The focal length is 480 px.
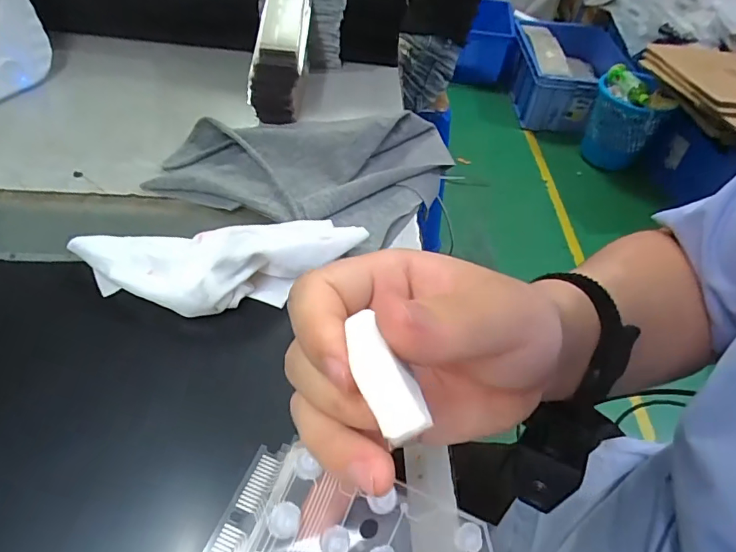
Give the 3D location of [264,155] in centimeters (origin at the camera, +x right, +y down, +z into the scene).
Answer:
(-7.4, -8.7, 34.6)

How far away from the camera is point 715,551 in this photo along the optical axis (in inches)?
8.32

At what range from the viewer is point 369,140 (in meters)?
0.354

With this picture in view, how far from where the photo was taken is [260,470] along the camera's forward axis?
0.706ft

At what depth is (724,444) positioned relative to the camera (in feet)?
0.709

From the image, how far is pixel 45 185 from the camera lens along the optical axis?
0.338 metres

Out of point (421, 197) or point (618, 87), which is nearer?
point (421, 197)

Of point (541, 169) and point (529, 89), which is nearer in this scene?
point (541, 169)

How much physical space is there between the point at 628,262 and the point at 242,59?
15.49 inches

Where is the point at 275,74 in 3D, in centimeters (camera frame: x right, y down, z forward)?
(-7.1, -15.4, 36.6)

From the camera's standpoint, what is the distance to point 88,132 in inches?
14.79

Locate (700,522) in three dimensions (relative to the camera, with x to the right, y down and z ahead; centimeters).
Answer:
(15.3, 11.3, 22.1)

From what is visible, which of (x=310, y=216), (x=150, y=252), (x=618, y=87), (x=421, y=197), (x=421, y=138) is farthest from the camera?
(x=618, y=87)

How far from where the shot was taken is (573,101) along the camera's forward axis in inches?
94.87

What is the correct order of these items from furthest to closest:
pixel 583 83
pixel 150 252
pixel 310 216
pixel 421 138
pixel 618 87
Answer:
pixel 583 83 → pixel 618 87 → pixel 421 138 → pixel 310 216 → pixel 150 252

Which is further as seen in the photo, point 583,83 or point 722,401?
point 583,83

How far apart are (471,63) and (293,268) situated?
7.470 feet

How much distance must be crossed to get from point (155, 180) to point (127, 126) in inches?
3.53

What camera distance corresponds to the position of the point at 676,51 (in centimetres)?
203.2

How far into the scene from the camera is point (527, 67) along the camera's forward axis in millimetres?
2351

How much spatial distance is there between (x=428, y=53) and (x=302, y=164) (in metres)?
0.890

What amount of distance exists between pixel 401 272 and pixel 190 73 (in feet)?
1.254

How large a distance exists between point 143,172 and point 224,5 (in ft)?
0.648
